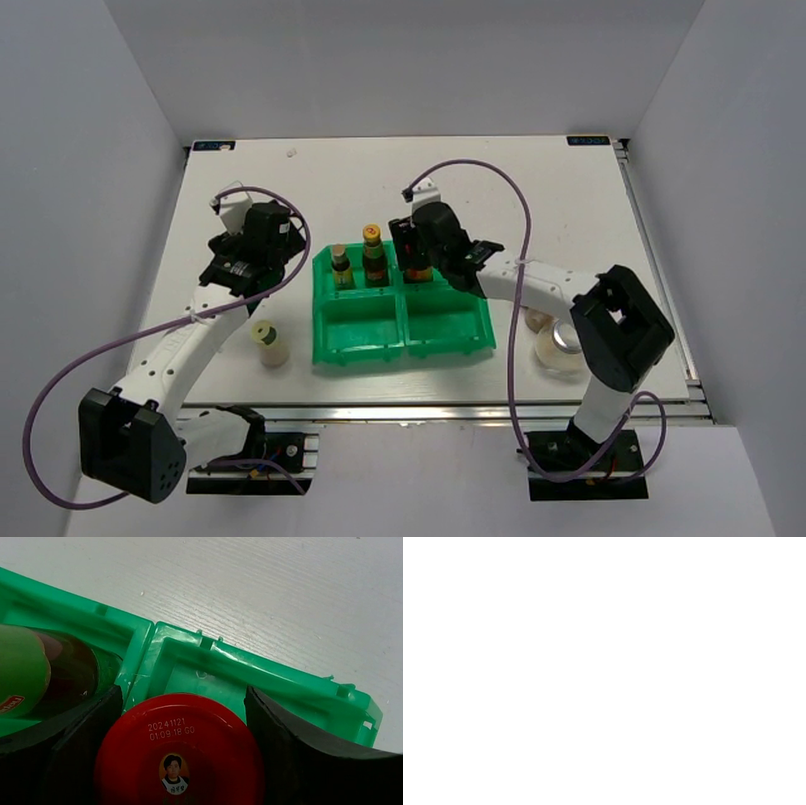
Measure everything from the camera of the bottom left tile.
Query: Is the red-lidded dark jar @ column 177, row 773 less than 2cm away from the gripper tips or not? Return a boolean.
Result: False
